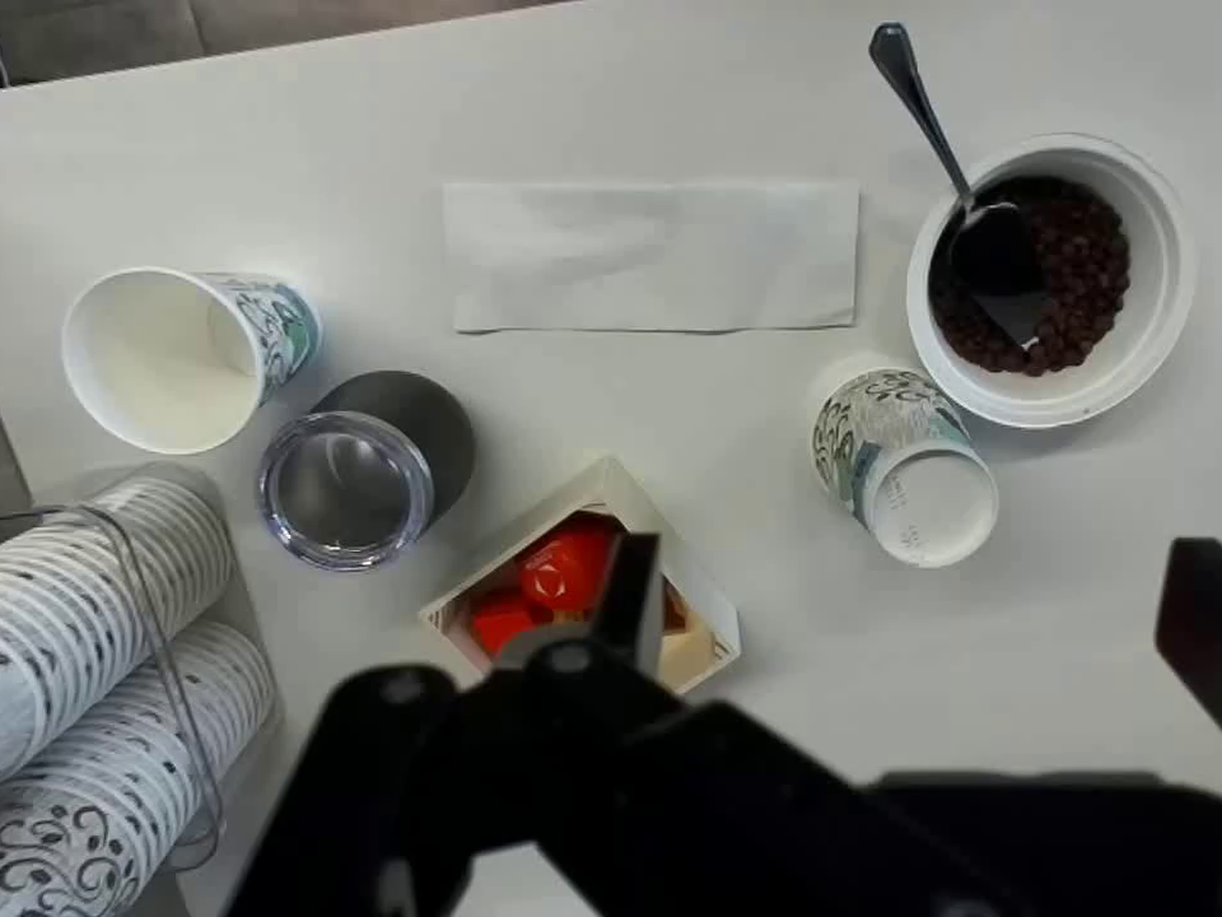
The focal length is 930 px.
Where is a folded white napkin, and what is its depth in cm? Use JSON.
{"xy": [654, 261], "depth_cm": 53.7}
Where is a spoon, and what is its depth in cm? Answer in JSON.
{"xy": [917, 108], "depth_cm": 49.6}
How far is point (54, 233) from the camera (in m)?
0.518
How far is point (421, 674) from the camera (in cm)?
10.9
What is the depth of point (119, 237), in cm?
52.0
